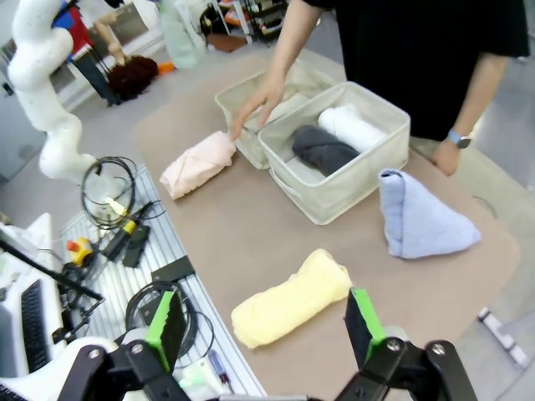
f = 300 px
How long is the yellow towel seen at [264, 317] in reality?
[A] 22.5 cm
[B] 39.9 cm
A
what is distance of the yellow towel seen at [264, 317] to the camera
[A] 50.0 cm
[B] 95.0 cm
A
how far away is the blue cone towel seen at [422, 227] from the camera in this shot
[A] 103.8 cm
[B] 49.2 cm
B
